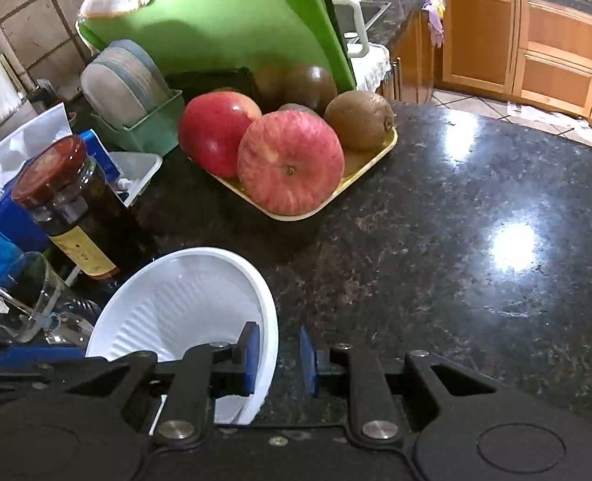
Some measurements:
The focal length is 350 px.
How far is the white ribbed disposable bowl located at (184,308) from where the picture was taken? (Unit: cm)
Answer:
22 centimetres
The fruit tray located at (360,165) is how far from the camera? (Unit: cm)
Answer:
30 centimetres
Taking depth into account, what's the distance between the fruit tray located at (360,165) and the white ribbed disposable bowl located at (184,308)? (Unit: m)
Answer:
0.19 metres
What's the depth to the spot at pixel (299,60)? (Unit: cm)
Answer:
40 centimetres
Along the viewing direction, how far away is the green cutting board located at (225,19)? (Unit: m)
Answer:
0.36 metres
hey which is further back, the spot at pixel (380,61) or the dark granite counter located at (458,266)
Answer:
The spot at pixel (380,61)
